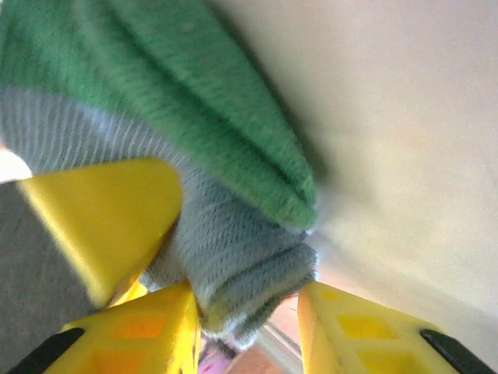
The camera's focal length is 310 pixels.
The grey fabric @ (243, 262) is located 20 mm from the end effector's fingertips.
